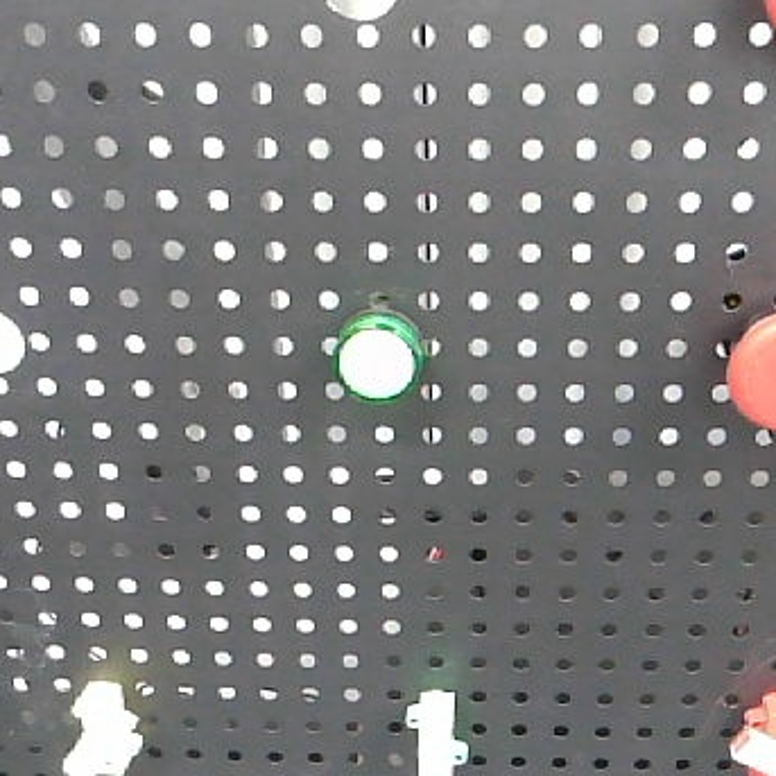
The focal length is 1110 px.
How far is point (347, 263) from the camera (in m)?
0.346
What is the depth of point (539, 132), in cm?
32.7
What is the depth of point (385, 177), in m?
0.334
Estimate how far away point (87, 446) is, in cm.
37.8
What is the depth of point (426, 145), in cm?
32.9
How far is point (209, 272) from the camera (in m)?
0.347
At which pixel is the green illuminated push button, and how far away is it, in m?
(378, 356), 0.346 m
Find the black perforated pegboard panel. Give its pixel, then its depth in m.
(326, 449), 0.374 m
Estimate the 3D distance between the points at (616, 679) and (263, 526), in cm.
14.2
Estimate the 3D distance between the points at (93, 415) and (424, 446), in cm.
11.1
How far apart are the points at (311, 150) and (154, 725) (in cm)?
23.4
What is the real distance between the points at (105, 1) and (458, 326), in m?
0.138
